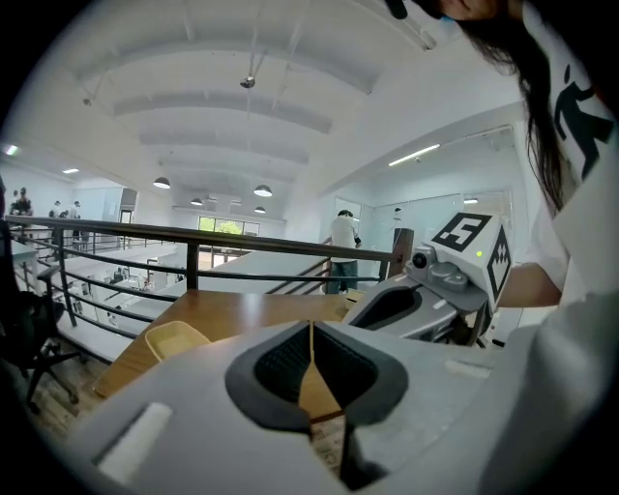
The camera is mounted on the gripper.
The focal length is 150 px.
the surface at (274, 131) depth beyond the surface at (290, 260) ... 0.47 m.
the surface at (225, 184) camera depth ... 5.12 m.
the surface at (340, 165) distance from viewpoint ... 2.26 m.
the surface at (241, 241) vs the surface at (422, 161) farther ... The surface at (422, 161).
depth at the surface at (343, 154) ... 2.18 m.
